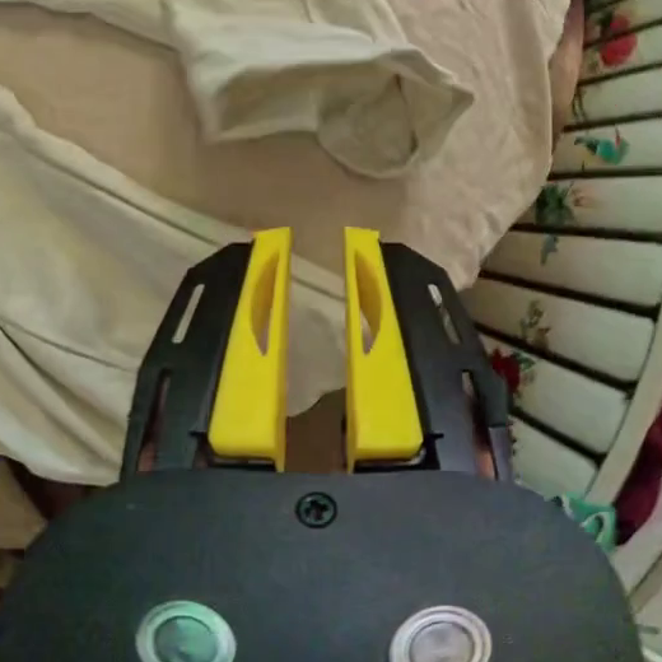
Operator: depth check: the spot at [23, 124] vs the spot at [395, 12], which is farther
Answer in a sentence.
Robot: For the spot at [23, 124] versus the spot at [395, 12], the deeper object is the spot at [395, 12].
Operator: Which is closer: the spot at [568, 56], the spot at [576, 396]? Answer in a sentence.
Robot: The spot at [568, 56] and the spot at [576, 396] differ in depth, and the closer of them is the spot at [568, 56].
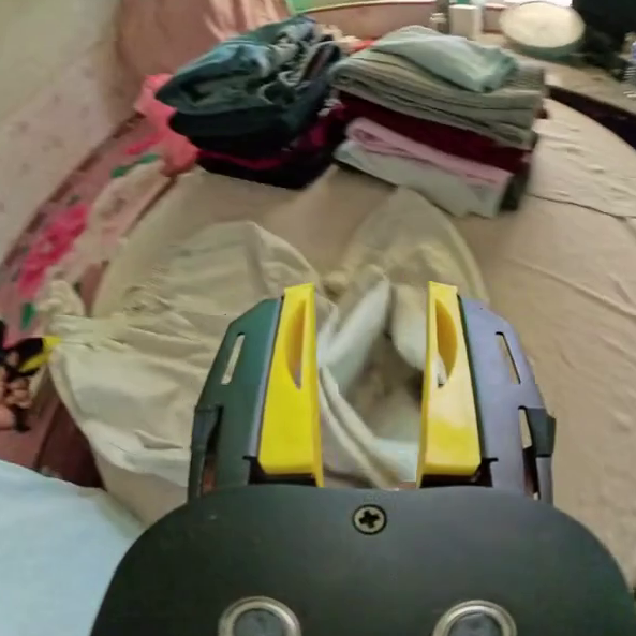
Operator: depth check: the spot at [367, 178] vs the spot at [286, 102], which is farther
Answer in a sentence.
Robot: For the spot at [367, 178] versus the spot at [286, 102], the deeper object is the spot at [367, 178].
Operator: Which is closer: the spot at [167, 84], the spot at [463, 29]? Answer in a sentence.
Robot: The spot at [167, 84] and the spot at [463, 29] differ in depth, and the closer of them is the spot at [167, 84].
